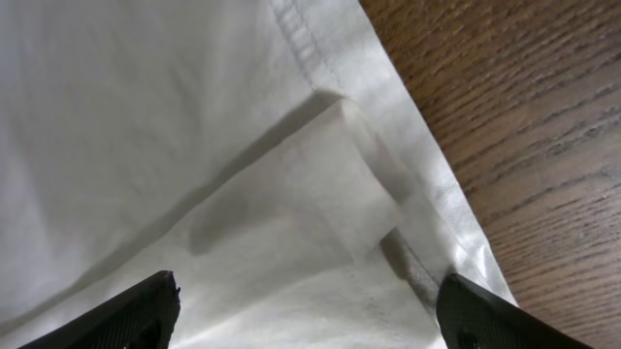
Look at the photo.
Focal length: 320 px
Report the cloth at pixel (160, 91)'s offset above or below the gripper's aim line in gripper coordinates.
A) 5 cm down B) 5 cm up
B
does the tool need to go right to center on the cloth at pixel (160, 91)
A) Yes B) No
B
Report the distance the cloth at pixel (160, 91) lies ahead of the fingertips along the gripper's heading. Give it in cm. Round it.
4 cm
